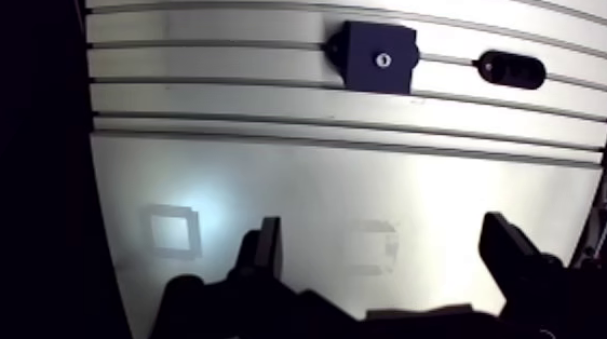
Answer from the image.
Question: Estimate the true distance between the spot at pixel column 495, row 90 and the block at column 378, row 59. Measure in metres. No need to be exact. Just the number.
Answer: 0.20

Question: Estimate the true distance between the table at column 285, row 186 and the spot at pixel column 320, row 107. Measure in metres. No need to be exact. Just the number.
Answer: 0.12

Question: Estimate the true distance between the spot at pixel column 108, row 31 and the spot at pixel column 461, row 13. Measure in metres. No need to be exact. Just the number.
Answer: 0.47

Question: Estimate the true distance between the spot at pixel column 206, row 67 and the spot at pixel column 265, row 75. Measure in metres. No need to be exact. Just the number.
Answer: 0.08

